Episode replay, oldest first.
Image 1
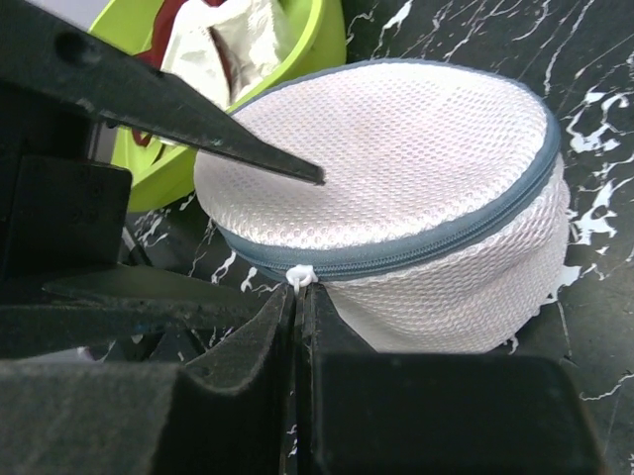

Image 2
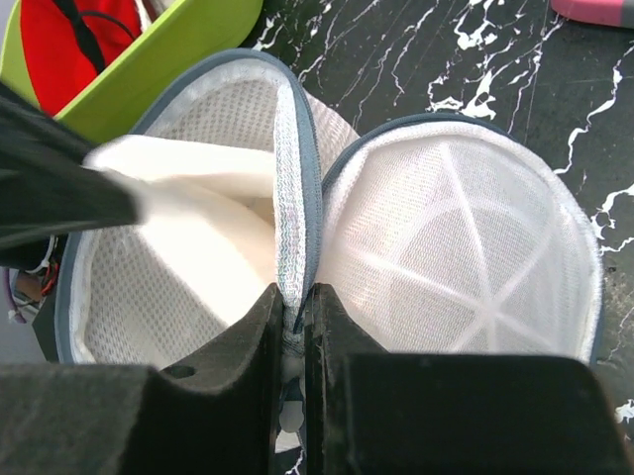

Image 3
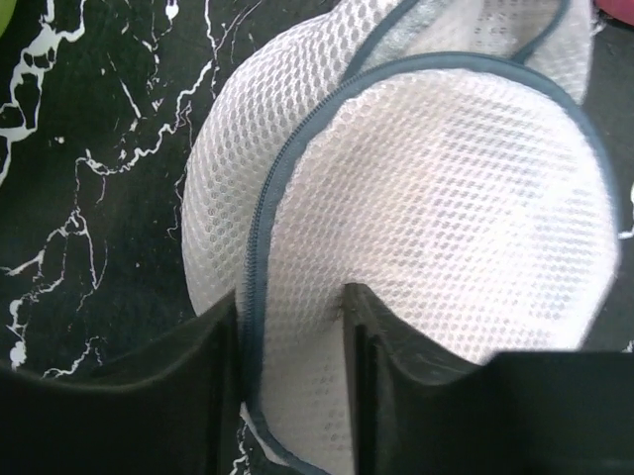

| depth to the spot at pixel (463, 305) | 15.3 centimetres. |
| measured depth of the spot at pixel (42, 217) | 21.4 centimetres. |
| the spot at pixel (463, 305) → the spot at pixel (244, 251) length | 8.0 centimetres. |
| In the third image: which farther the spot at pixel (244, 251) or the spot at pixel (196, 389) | The spot at pixel (244, 251). |
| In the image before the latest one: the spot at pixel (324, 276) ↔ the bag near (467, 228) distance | 6.0 centimetres. |
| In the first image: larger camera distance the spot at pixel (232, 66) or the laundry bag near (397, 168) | The spot at pixel (232, 66). |
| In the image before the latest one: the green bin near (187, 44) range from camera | 36.0 centimetres. |
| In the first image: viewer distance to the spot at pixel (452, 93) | 18.1 centimetres. |
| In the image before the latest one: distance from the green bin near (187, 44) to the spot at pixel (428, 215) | 29.3 centimetres. |
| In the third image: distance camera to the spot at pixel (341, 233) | 13.5 centimetres. |
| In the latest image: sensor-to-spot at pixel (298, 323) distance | 13.5 centimetres. |
